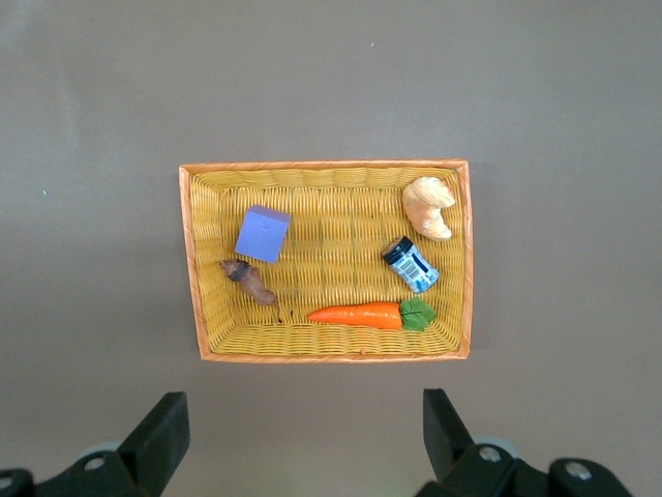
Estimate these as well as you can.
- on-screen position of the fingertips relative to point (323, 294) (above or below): below
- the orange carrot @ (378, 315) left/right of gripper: right
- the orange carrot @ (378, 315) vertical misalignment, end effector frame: down: 8.9 cm
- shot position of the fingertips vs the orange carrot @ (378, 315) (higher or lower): lower
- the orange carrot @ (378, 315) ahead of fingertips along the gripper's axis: 43.1 cm
